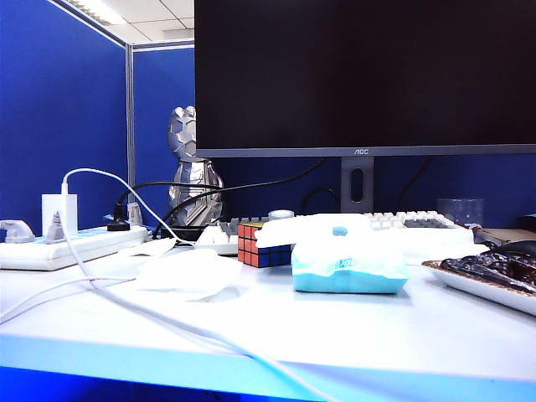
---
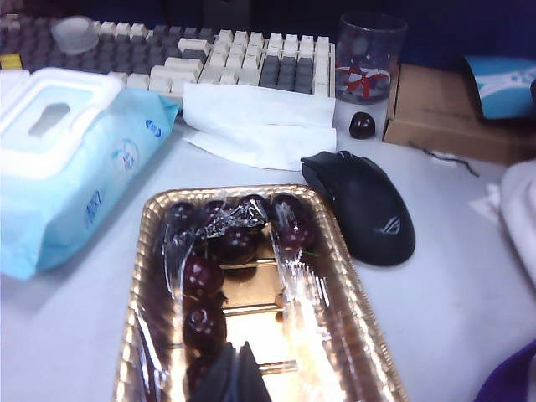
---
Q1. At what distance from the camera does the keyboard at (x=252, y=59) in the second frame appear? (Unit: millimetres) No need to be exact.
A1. 440 millimeters.

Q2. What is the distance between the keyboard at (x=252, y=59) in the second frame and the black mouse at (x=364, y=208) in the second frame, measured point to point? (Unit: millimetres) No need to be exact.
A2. 248 millimeters.

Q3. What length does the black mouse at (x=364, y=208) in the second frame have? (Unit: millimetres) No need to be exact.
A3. 110 millimeters.

